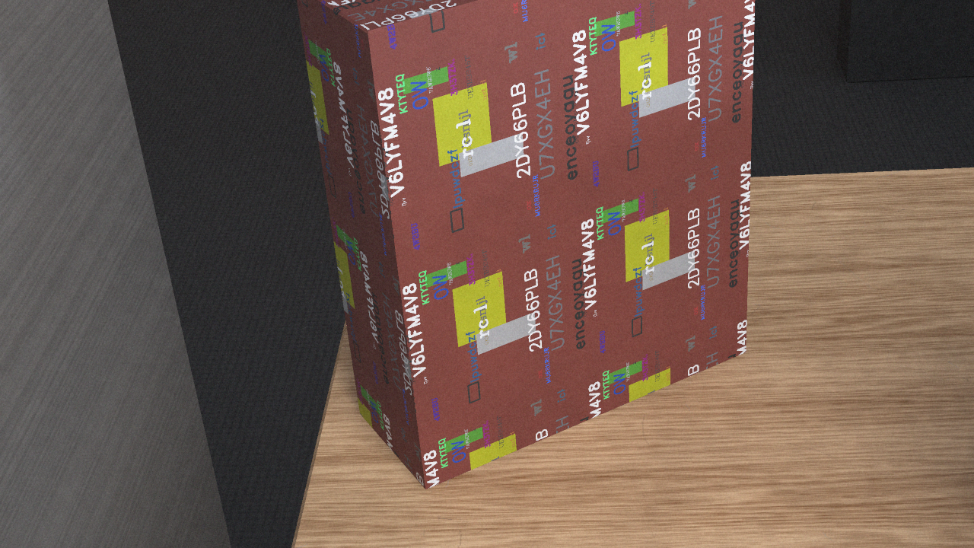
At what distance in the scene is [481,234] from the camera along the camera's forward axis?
0.557 m

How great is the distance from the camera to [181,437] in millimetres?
897

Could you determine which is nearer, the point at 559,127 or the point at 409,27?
the point at 409,27

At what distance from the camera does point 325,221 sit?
223.0cm

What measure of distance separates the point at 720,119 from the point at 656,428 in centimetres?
13.9

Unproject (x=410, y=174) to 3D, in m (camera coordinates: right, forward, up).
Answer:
(-0.029, 0.528, 0.037)

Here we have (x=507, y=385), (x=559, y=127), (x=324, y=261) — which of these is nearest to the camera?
(x=559, y=127)

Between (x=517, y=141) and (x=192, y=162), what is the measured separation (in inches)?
77.64

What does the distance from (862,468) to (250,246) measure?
5.496 ft

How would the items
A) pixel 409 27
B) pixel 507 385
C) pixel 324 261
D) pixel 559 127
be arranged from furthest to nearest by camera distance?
1. pixel 324 261
2. pixel 507 385
3. pixel 559 127
4. pixel 409 27

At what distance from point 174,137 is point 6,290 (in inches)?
76.46

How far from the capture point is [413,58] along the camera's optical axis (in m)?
0.507

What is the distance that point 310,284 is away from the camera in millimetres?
2071

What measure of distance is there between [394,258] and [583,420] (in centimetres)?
13.9

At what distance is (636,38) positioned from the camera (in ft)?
1.819

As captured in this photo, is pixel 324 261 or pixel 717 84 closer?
pixel 717 84

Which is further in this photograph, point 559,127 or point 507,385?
point 507,385

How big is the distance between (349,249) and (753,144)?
72.39 inches

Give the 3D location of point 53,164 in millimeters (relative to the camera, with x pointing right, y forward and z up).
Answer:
(-215, 703, 55)

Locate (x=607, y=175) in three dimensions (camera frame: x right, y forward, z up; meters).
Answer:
(0.049, 0.577, 0.040)

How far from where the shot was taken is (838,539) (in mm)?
558

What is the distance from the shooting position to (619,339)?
0.621 meters

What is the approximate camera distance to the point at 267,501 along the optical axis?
1663 mm
